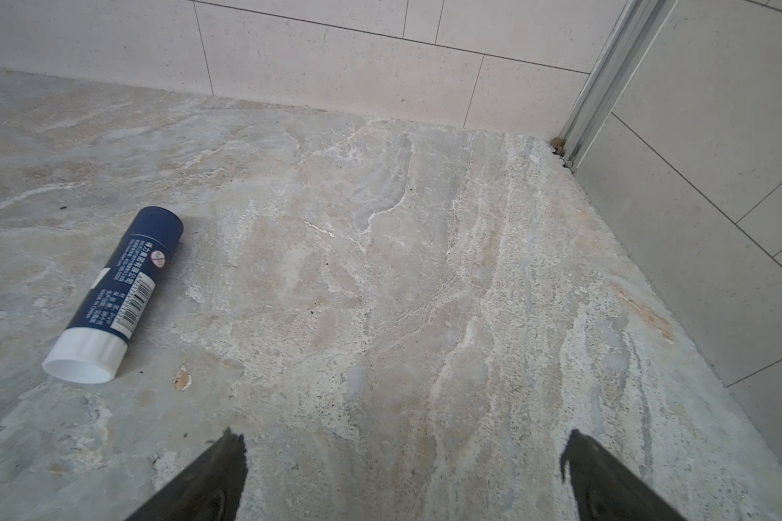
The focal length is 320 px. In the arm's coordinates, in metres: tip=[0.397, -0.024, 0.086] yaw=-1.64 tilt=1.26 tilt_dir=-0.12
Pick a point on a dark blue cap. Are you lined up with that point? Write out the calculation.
Dark blue cap: pixel (157, 224)
Where the gripper would land if lowered straight down: (374, 514)
Error right in the picture: about -0.143 m
Error up in the picture: about 0.129 m
Picture right, in the arm's axes = (cos(yaw), sin(yaw)) = (cos(-1.64), sin(-1.64)) = (-0.069, -0.998)
Picture up, in the arm's axes = (-sin(yaw), cos(yaw)) = (0.998, -0.069)
Move = error right * picture right + error up * picture up = -0.143 * (-0.069, -0.998) + 0.129 * (0.998, -0.069) = (0.139, 0.134) m
Target = tip + move = (0.397, -0.024) + (0.139, 0.134) = (0.536, 0.110) m
Distance to move = sqrt(0.139^2 + 0.134^2) = 0.193 m
Lined up (within 0.02 m)? 0.193 >= 0.02, so no
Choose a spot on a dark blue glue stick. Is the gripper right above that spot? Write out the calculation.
Dark blue glue stick: pixel (89, 347)
Where the gripper would land if lowered straight down: (374, 514)
Error right in the picture: about -0.136 m
Error up in the picture: about 0.053 m
Picture right, in the arm's axes = (cos(yaw), sin(yaw)) = (cos(-1.64), sin(-1.64)) = (-0.069, -0.998)
Picture up, in the arm's axes = (-sin(yaw), cos(yaw)) = (0.998, -0.069)
Move = error right * picture right + error up * picture up = -0.136 * (-0.069, -0.998) + 0.053 * (0.998, -0.069) = (0.062, 0.132) m
Target = tip + move = (0.397, -0.024) + (0.062, 0.132) = (0.459, 0.108) m
Distance to move = sqrt(0.062^2 + 0.132^2) = 0.146 m
Lined up (within 0.02 m)? 0.146 >= 0.02, so no
